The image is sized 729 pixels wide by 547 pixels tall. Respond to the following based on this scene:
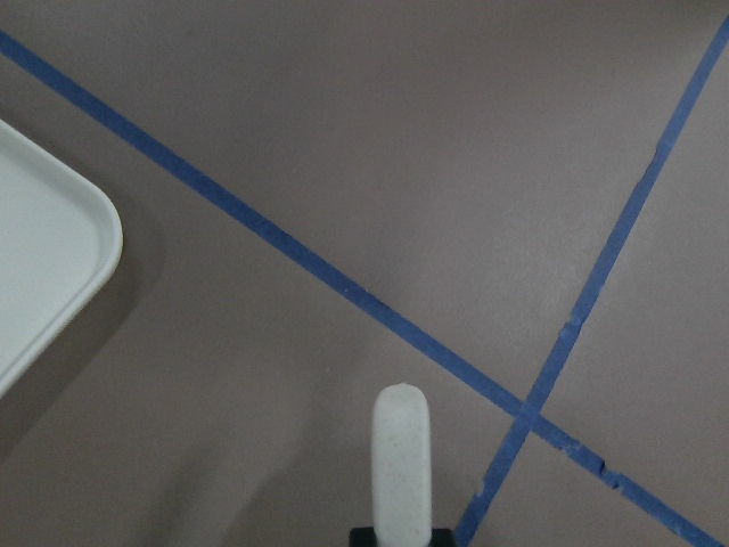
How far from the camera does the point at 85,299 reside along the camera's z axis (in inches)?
9.43

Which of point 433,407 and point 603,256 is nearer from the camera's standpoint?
point 433,407

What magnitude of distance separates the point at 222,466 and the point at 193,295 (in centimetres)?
8.0

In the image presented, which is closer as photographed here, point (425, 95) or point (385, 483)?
point (385, 483)

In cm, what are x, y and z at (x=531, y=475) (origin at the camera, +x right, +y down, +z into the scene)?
(8.3, 9.9, 26.4)

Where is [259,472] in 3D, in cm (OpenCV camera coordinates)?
(-4.8, 8.9, 24.0)

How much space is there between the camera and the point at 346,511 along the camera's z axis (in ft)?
0.798

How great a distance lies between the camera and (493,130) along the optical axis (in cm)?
30.8

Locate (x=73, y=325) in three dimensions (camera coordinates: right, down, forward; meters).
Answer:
(-0.131, 0.022, 0.238)

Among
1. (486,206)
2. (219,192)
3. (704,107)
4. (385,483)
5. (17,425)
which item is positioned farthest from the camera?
(704,107)

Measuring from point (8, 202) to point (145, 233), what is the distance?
0.062 meters

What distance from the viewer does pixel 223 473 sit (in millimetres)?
237

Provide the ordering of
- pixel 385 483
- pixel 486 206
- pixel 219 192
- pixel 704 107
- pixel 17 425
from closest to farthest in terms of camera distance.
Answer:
pixel 385 483, pixel 17 425, pixel 219 192, pixel 486 206, pixel 704 107

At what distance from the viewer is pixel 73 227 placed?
9.73 inches

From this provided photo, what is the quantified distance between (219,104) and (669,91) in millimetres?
283

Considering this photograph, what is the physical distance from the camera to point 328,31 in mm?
302

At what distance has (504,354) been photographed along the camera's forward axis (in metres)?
0.276

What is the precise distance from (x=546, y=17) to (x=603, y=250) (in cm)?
15.5

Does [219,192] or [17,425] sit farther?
[219,192]

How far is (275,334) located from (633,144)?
24.6cm

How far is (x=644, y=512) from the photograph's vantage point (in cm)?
27.1

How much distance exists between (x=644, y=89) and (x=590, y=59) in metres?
0.040

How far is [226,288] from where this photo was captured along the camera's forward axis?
0.256 meters
